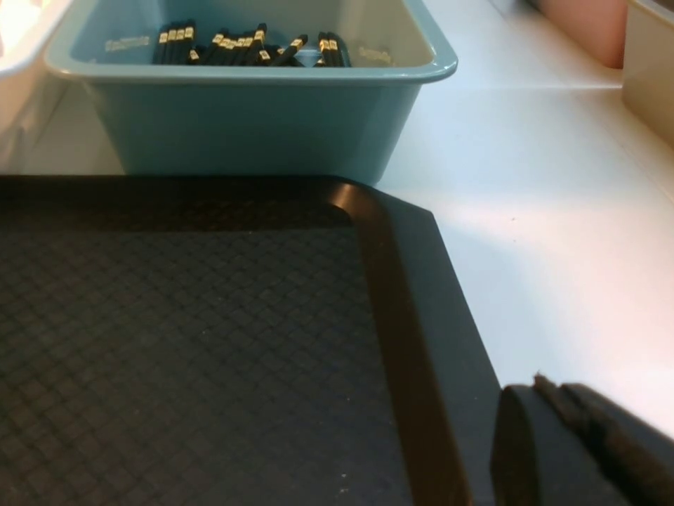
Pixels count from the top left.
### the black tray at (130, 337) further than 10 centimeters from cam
Yep

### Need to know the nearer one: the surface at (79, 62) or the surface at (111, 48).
The surface at (79, 62)

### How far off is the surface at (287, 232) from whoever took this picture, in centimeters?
36.9 centimeters

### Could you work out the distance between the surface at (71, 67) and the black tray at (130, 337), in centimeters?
14.7 centimeters

